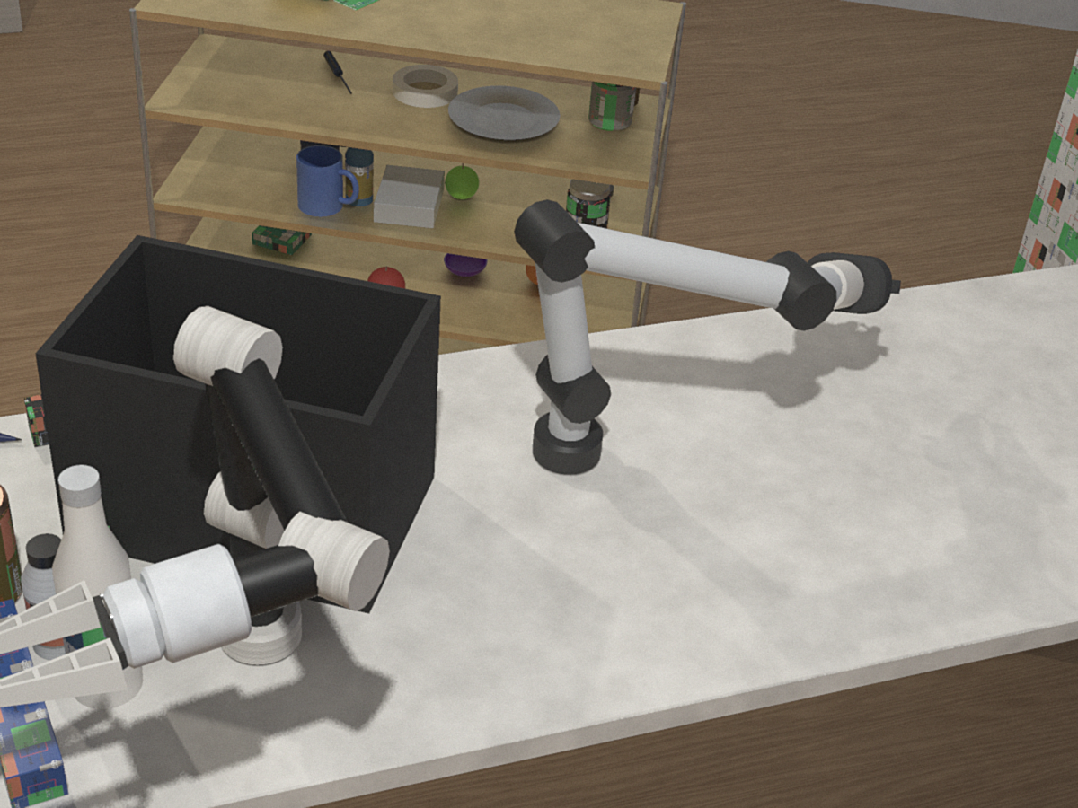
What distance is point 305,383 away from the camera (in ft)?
5.264

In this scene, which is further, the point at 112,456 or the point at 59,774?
the point at 112,456

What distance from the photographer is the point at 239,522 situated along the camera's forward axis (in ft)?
4.407

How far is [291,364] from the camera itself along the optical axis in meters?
1.595

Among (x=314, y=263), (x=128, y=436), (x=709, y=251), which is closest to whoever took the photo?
(x=128, y=436)

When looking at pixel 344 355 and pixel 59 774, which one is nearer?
pixel 59 774

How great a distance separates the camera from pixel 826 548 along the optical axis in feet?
5.264

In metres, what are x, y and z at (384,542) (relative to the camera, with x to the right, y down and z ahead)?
(-0.108, 0.097, 1.158)

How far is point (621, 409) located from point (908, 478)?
12.08 inches

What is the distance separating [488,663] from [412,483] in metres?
0.200

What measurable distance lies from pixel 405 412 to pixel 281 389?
19.8cm

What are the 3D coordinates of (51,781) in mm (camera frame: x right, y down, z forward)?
(-383, 297, 1297)

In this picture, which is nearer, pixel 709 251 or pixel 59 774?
pixel 59 774

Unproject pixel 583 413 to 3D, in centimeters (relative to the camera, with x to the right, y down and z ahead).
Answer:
(4.4, 0.9, 162.2)

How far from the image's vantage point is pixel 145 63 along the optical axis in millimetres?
4047

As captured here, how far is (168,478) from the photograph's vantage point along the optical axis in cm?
145.5

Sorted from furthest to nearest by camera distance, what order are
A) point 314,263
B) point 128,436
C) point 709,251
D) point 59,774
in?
point 314,263
point 709,251
point 128,436
point 59,774

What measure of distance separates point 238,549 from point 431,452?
11.37 inches

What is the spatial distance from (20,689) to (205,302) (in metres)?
0.599

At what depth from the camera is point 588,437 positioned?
65.31 inches

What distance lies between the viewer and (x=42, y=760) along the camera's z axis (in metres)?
1.290

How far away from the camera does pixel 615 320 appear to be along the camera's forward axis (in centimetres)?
297.9

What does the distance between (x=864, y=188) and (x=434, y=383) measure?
7.998 feet
